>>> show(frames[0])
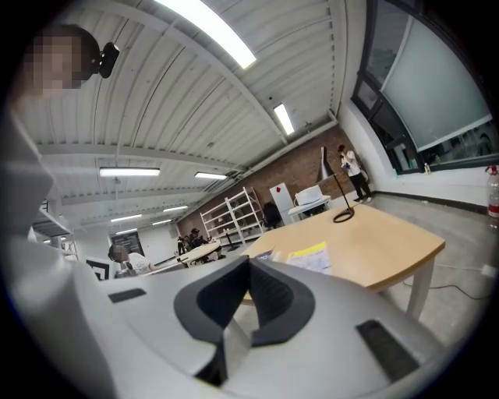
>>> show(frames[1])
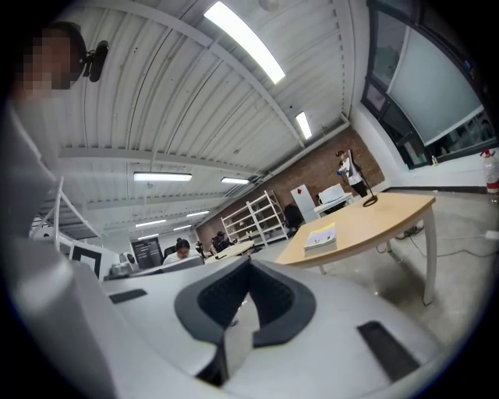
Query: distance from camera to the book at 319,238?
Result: 0.62m.
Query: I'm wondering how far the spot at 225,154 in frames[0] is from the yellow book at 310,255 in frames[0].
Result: 3.44m.
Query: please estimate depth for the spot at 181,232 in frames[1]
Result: 5.32m.
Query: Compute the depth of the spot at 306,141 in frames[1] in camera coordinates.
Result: 3.75m.
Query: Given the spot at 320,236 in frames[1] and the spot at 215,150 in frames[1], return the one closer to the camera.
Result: The spot at 320,236 in frames[1].
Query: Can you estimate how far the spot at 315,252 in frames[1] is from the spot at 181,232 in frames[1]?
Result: 6.19m.
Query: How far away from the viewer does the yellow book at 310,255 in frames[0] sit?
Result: 0.43m.
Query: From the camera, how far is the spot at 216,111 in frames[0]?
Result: 1.79m.
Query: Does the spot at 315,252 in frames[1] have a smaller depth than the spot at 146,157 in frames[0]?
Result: Yes.
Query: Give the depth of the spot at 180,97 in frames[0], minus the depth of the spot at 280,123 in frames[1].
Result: -1.25m.
